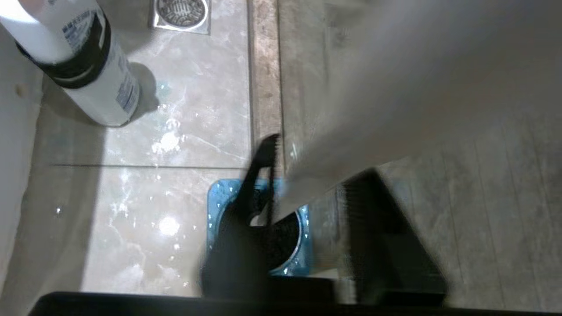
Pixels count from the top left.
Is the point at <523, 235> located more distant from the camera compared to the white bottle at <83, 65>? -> Yes
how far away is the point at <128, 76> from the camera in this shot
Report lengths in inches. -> ~15.0 in
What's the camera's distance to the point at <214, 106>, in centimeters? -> ~47.2 cm
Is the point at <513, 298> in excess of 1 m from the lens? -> No
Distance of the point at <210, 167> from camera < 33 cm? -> No
